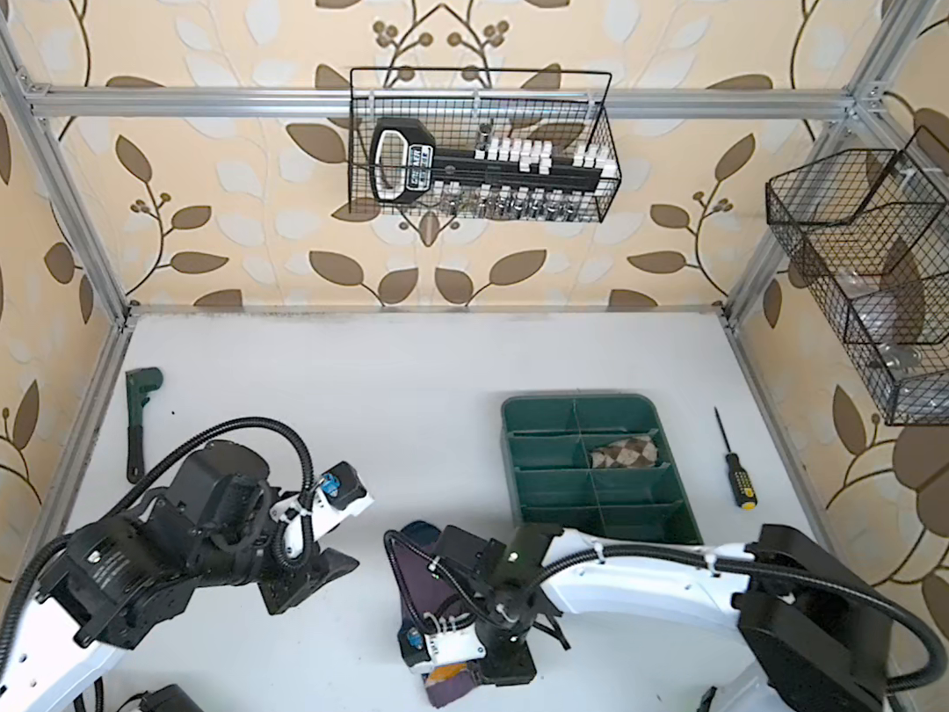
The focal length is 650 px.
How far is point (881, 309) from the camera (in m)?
0.81
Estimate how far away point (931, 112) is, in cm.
82.4
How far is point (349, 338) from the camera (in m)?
1.21
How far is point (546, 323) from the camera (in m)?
1.22
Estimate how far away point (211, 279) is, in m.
1.22
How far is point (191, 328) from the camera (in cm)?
122.5
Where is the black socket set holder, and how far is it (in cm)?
(498, 178), 84.6 cm
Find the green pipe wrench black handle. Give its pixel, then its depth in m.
(139, 381), 1.101 m
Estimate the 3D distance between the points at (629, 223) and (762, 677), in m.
0.81
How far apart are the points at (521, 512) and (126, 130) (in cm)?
81.1
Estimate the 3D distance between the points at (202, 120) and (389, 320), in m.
0.47
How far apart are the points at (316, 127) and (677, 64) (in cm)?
52.0
